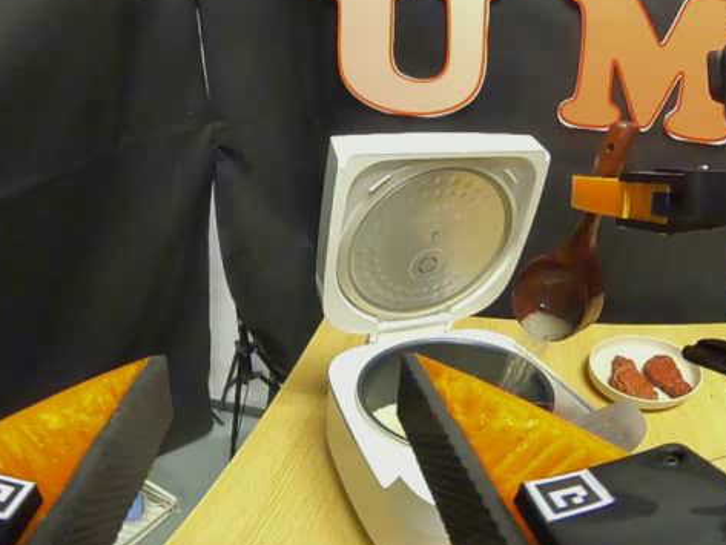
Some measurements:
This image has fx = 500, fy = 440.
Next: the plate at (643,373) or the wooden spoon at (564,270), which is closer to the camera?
The wooden spoon.
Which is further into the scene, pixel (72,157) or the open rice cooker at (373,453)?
Pixel (72,157).
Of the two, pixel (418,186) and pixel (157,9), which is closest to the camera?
Pixel (418,186).
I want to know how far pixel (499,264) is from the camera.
58.1 cm.
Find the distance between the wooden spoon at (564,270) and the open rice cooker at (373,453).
23.9 cm.
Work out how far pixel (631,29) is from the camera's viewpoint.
63.3 cm.
